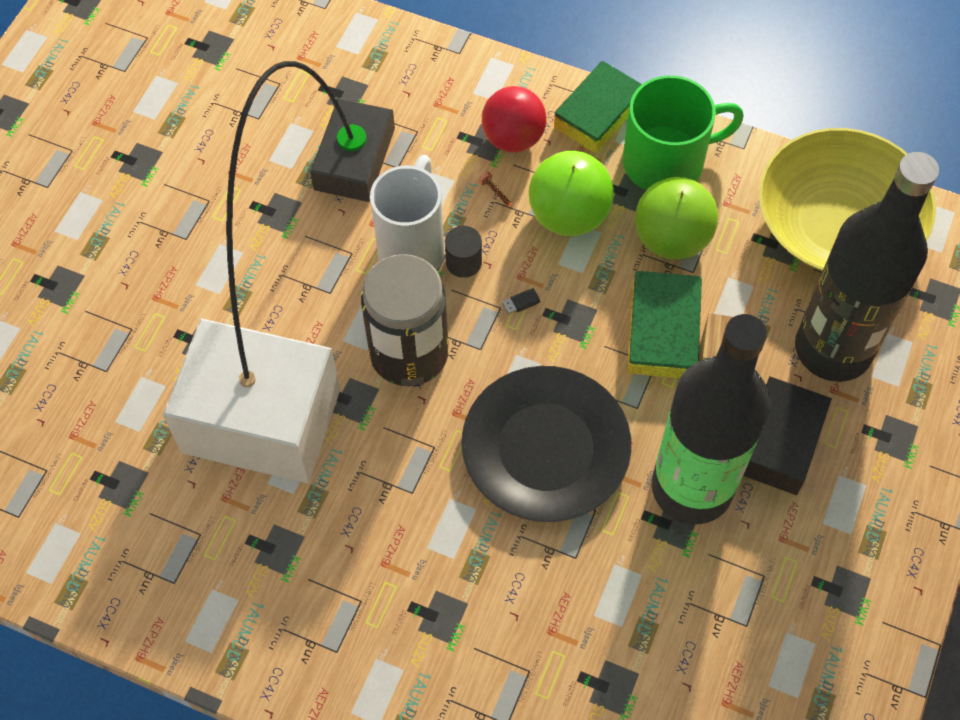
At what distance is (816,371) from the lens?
134.8 centimetres

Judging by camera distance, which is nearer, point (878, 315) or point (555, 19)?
point (878, 315)

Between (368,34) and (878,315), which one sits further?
(368,34)

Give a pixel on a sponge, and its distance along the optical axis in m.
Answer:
(596, 107), 1.463 m

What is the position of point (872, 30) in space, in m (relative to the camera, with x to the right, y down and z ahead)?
(0.672, -0.565, 2.436)

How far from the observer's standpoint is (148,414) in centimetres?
133.9

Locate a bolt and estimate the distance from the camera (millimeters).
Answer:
(487, 180), 1444 millimeters

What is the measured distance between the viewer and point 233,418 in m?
1.239

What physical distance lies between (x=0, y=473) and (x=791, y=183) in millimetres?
818

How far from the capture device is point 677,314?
135.3cm

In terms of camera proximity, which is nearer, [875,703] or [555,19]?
[875,703]

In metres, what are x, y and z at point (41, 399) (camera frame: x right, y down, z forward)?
(-0.415, 0.037, 1.347)

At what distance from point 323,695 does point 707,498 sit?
0.371 meters

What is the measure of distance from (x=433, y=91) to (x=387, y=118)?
8.5 centimetres

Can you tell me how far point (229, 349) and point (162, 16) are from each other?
1.575 feet

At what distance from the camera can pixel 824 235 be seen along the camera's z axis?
1420 mm

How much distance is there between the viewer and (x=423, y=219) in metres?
1.315

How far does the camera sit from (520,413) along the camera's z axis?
133.3 centimetres

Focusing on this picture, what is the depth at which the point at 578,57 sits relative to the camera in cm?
241.3
